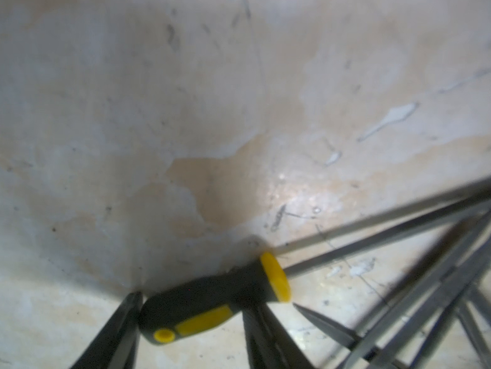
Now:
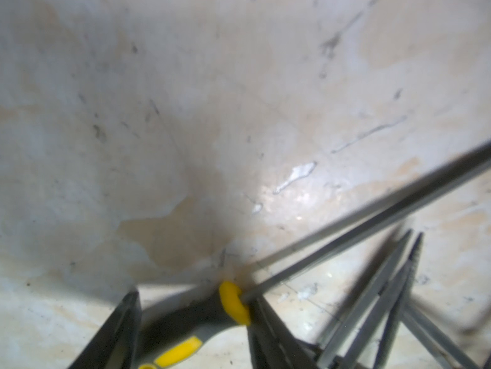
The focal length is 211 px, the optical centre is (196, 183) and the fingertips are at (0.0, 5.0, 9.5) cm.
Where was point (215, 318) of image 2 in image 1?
[252, 288]
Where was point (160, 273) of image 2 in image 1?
[205, 230]
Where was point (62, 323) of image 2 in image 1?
[84, 280]
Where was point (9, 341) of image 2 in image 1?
[22, 297]
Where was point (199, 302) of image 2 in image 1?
[239, 270]
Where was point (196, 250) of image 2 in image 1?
[252, 205]
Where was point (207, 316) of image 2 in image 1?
[243, 285]
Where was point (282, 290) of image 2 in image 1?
[335, 263]
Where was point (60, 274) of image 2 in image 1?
[92, 221]
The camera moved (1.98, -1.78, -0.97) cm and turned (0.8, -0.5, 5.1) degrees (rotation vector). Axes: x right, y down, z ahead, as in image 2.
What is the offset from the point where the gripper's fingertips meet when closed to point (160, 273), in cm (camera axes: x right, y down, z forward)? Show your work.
Match in image 1: (205, 230)
Lens distortion: small
Without the rotation = (205, 230) rotated by (-0.8, 0.5, -5.1) degrees = (211, 232)
Disparity in x = 211 - 160 = 51 px
Pixels from centre = 211 - 196 = 15 px
Depth = (focal length * move right - pixels from centre * move ahead) / disparity = (211 * 1.98 - 15 * (-0.97)) / 51 = (417.78 - (-14.55)) / 51 = 432.33 / 51 = 8.5 cm
Right of the camera: about -1.4 cm
Down from the camera: about 3.4 cm
Offset = (right, down, depth) - fingertips = (-1.4, 3.4, 8.5) - (0.0, 5.0, 9.5) = (-1.4, -1.6, -1.0) cm
Between the fingers? no
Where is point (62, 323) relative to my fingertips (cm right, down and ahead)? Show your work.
Match in image 1: (84, 280)
Lens distortion: small
Without the rotation = (84, 280) rotated by (-0.8, 0.5, -5.1) degrees = (95, 293)
Disparity in x = 95 - 62 = 33 px
Pixels from centre = 95 - 196 = -101 px
Depth = (focal length * move right - pixels from centre * move ahead) / disparity = (211 * 1.98 - (-101) * (-0.97)) / 33 = (417.78 - 97.97) / 33 = 319.81 / 33 = 9.7 cm
Right of the camera: about -6.1 cm
Down from the camera: about 6.0 cm
Offset = (right, down, depth) - fingertips = (-6.1, 6.0, 9.7) - (0.0, 5.0, 9.5) = (-6.1, 1.0, 0.2) cm
Between the fingers? no
